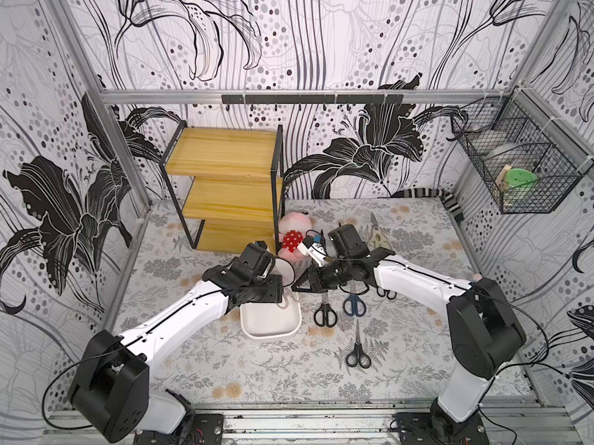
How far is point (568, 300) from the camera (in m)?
0.771
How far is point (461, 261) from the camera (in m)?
1.061
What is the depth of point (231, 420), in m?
0.776
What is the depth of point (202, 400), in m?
0.805
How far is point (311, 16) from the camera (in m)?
0.804
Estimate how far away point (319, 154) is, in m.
1.125
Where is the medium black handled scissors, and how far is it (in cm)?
(357, 356), 85.8 cm
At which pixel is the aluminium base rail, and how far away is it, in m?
(285, 427), 0.767 m
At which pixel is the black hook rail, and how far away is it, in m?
(226, 98), 0.921 m
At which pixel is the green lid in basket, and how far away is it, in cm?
(515, 177), 81.2 cm
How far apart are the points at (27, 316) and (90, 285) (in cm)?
21.9
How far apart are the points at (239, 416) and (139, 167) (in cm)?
86.7
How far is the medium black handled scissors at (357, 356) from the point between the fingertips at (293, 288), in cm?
25.0
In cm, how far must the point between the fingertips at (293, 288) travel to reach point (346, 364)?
24.4
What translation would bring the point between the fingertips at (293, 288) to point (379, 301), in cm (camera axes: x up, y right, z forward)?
-5.8, 26.2, 11.6
